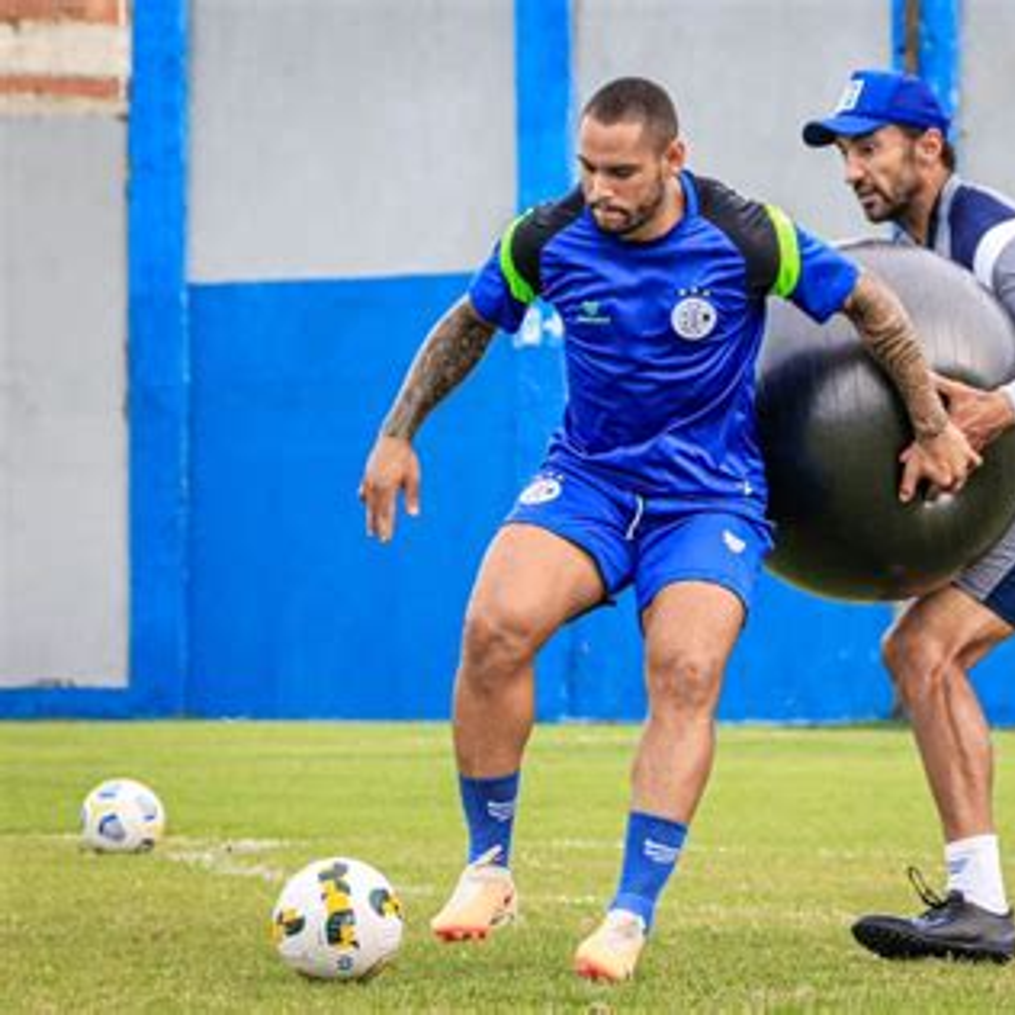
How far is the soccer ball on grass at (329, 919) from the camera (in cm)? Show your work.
Edges: (270, 918), (404, 918)
Physical span ~ 30.0 cm
Span in the image = 404 - 270 = 134 px
Focal length ~ 5400 px
Distance from the camera = focal length * physical span / span in the image = 5400 * 30.0 / 134 = 1209.0 cm
